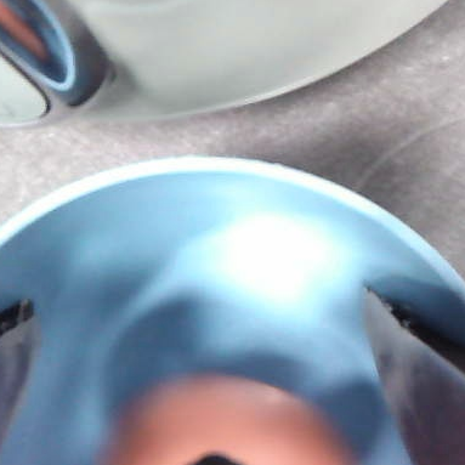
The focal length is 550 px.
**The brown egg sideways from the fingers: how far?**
0.3 cm to the right.

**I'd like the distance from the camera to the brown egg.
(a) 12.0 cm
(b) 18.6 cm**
(a)

